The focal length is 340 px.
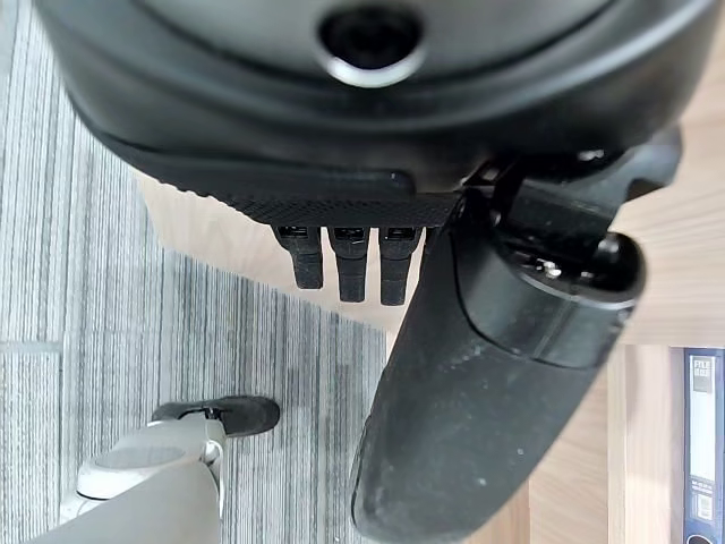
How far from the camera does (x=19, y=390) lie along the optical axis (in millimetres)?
483

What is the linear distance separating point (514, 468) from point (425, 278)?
0.039 metres

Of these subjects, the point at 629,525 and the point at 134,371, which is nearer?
the point at 629,525

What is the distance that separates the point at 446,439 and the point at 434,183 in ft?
0.153

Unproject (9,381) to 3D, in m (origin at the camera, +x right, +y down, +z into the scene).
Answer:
(-0.524, 0.136, 0.479)

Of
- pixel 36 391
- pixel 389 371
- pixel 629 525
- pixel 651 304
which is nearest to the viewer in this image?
pixel 389 371

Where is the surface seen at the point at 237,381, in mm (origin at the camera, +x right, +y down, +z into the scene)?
(-245, 166, 595)

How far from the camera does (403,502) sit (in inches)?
2.77

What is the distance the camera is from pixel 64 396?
0.504m

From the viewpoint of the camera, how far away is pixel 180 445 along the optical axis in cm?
35.4

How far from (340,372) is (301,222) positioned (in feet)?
2.012

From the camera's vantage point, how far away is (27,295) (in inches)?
19.47

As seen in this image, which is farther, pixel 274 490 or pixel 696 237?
pixel 274 490

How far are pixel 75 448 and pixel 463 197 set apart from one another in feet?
2.267

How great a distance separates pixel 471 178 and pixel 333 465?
28.02 inches

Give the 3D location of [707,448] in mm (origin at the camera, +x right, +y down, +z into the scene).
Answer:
(356, 176, 367)

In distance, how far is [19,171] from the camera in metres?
0.498

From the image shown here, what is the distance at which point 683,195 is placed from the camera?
4.88 inches

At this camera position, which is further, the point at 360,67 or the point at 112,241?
the point at 112,241

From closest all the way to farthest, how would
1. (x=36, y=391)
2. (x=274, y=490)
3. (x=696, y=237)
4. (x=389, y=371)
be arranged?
(x=389, y=371)
(x=696, y=237)
(x=36, y=391)
(x=274, y=490)

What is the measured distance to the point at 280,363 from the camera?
0.627 metres

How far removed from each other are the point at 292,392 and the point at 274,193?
624 millimetres

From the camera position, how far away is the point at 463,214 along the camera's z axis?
0.060 metres
